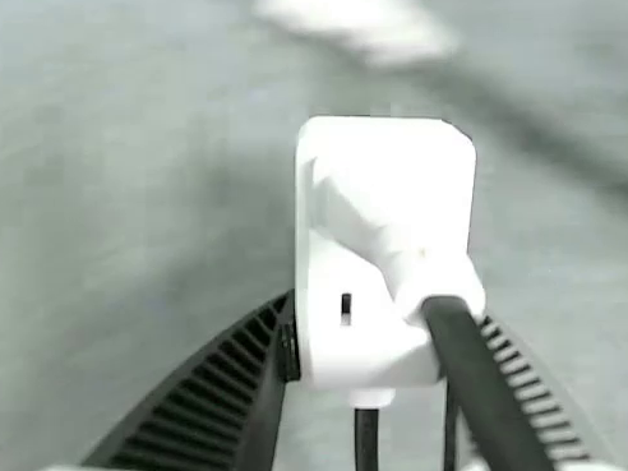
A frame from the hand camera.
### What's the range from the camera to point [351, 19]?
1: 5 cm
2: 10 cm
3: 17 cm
3

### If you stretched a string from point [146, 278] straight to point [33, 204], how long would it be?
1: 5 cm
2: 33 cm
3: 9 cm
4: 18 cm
1

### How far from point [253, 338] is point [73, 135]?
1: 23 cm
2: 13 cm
2

